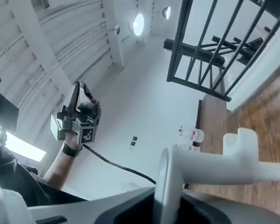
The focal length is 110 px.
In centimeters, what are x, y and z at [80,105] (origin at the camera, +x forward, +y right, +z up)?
(34.6, -19.4, 2.5)

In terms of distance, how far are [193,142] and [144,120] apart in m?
1.221

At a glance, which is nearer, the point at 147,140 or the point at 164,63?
the point at 147,140

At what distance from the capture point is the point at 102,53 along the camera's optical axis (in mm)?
2943

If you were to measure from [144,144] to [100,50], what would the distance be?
8.840ft

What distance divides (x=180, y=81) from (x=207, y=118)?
4.047ft

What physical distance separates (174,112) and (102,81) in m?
2.277

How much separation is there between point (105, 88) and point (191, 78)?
2488mm

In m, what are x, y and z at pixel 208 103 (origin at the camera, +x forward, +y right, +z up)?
(2.175, 1.540, 0.263)

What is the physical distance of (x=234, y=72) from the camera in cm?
129.7

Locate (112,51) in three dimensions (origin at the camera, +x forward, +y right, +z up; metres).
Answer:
(3.179, -0.864, 1.819)

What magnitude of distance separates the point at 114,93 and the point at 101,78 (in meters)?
0.740

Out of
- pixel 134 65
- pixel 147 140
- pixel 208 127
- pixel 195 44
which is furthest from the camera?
pixel 195 44

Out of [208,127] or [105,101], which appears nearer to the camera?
[208,127]

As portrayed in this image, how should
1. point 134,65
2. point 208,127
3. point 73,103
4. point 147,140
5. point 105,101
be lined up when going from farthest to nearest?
1. point 134,65
2. point 105,101
3. point 147,140
4. point 208,127
5. point 73,103

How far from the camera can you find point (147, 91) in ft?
9.646

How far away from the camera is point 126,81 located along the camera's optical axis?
10.478ft

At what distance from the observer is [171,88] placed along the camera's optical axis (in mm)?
2988

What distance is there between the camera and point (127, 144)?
2232 mm

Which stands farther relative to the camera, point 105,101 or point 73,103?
point 105,101

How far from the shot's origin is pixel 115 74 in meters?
3.392

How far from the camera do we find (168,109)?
262.2 centimetres

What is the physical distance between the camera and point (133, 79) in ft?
10.539
